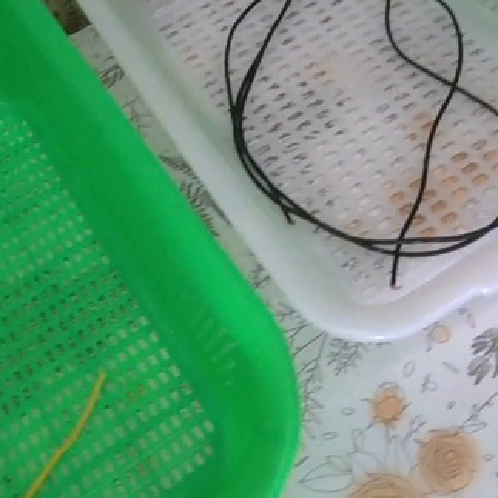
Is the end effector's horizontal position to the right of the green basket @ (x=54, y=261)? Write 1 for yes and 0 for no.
1
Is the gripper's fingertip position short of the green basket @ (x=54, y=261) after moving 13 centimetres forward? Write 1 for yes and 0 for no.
1
